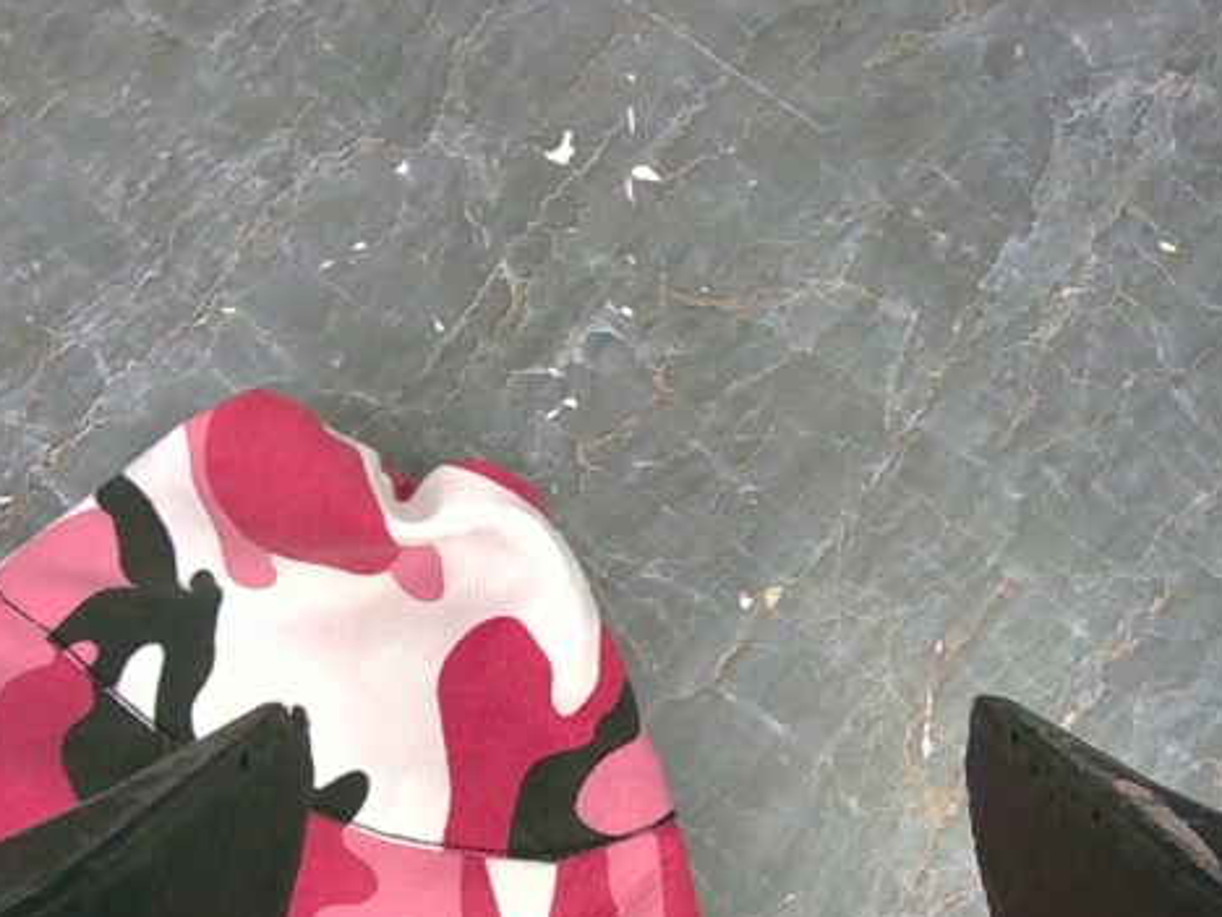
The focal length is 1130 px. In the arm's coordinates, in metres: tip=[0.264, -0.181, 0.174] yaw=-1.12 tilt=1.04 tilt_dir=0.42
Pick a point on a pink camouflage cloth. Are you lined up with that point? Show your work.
Pink camouflage cloth: pixel (387, 604)
Where the gripper would land if it went straight down: (612, 739)
Error right in the image ≈ -0.055 m
Error up in the image ≈ 0.032 m
Image right, in the arm's axes = (cos(yaw), sin(yaw)) = (cos(-1.12), sin(-1.12)) = (0.436, -0.900)
Image up, in the arm's axes = (-sin(yaw), cos(yaw)) = (0.900, 0.436)
Move = error right × image right + error up × image up = -0.055 × (0.436, -0.900) + 0.032 × (0.900, 0.436) = (0.005, 0.063) m
Target = tip + move = (0.264, -0.181) + (0.005, 0.063) = (0.269, -0.118) m
Length of the move = √(0.005² + 0.063²) = 0.063 m
Lined up (within 0.02 m)? 0.063 ≥ 0.02, so no
